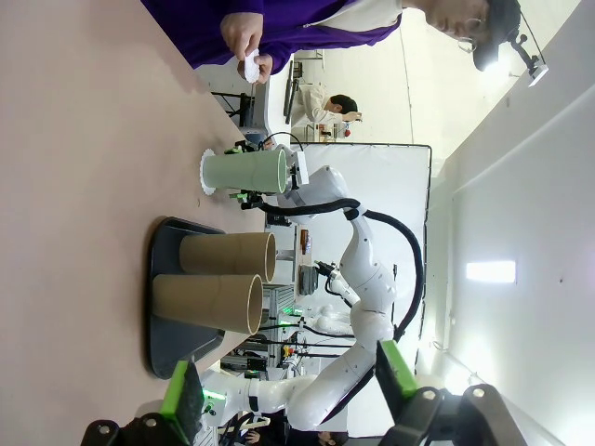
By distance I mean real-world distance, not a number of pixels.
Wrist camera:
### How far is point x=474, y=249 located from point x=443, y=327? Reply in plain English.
The segment joining point x=474, y=249 and point x=443, y=327 has a length of 1.28m.

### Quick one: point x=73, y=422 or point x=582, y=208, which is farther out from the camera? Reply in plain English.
From the camera's viewpoint, the farther of point x=582, y=208 and point x=73, y=422 is point x=582, y=208.

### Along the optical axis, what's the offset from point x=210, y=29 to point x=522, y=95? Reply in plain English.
The depth of point x=522, y=95 minus the depth of point x=210, y=29 comes out to 2.02m.

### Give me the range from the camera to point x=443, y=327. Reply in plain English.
Looking through the camera, point x=443, y=327 is about 4.32m away.

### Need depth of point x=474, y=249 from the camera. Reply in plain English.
The camera sees point x=474, y=249 at a depth of 3.76m.

